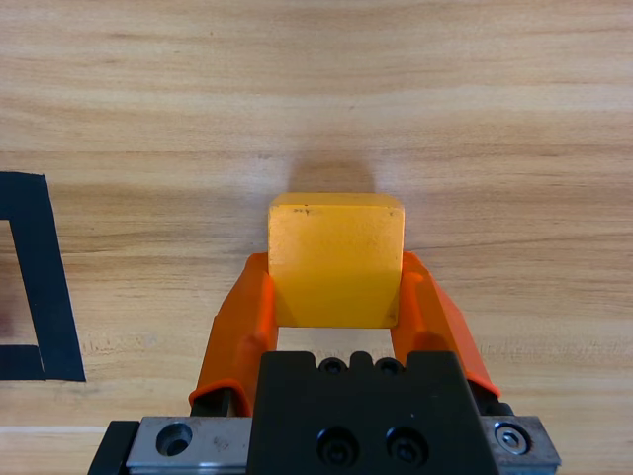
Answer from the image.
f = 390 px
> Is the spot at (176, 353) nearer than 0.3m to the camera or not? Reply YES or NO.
YES.
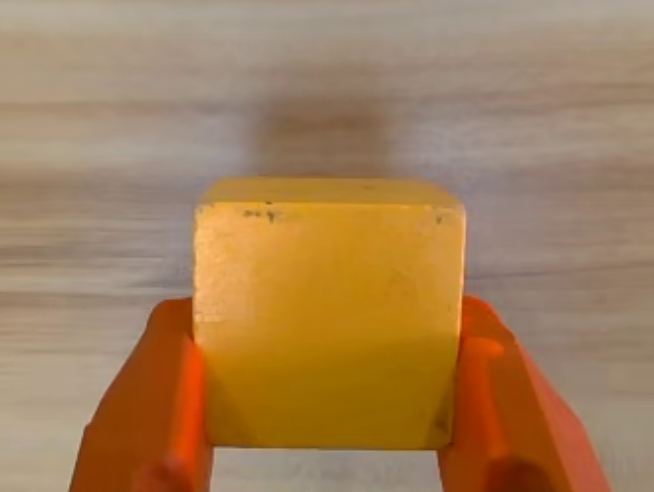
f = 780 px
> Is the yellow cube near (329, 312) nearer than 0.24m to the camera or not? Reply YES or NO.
YES.
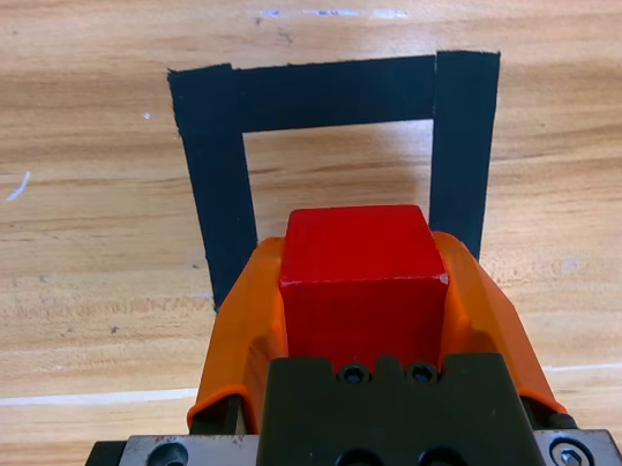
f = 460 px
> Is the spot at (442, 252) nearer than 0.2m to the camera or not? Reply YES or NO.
YES.
